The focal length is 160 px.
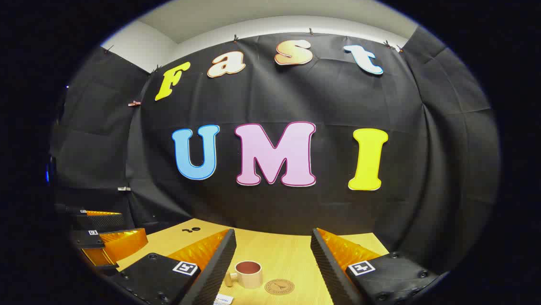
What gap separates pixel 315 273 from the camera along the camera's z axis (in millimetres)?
331

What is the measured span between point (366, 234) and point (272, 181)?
0.573 metres

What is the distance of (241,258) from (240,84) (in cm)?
90.1

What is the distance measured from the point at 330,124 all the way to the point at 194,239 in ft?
2.973

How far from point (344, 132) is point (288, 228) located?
0.587 m

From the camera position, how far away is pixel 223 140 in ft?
2.408

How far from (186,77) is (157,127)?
433 mm

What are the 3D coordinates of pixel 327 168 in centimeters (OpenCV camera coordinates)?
(24.8, 7.5, 62.4)

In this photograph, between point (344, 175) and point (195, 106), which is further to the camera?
point (195, 106)

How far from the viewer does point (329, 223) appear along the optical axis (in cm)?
62.3

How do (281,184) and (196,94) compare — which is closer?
(281,184)

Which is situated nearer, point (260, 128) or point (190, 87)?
point (260, 128)

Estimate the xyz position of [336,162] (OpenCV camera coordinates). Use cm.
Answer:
(28.6, 4.4, 61.3)

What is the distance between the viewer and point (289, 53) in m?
0.668

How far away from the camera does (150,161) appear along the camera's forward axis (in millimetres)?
869

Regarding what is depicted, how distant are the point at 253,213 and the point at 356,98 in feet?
2.657

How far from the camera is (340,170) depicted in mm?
610

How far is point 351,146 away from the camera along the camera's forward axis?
0.595 metres

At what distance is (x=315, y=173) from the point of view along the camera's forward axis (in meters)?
0.638

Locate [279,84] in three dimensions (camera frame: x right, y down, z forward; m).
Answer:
(0.042, -0.375, 0.675)

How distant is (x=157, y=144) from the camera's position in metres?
0.841
